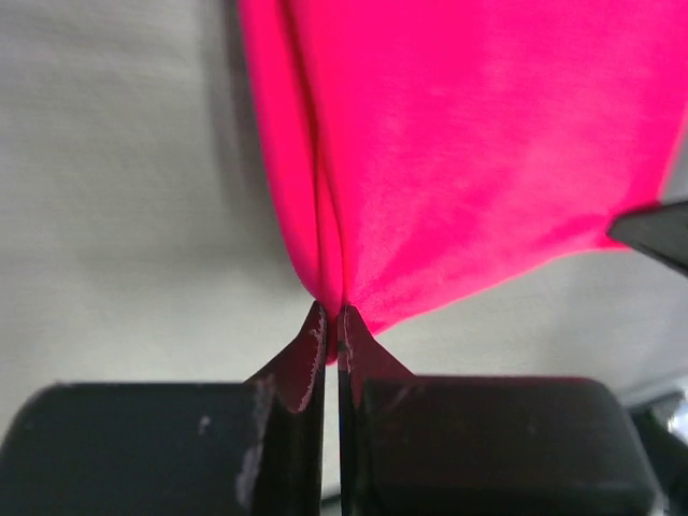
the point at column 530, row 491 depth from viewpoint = 2.9 cm
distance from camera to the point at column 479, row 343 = 26.1 cm
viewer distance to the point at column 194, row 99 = 12.8 cm
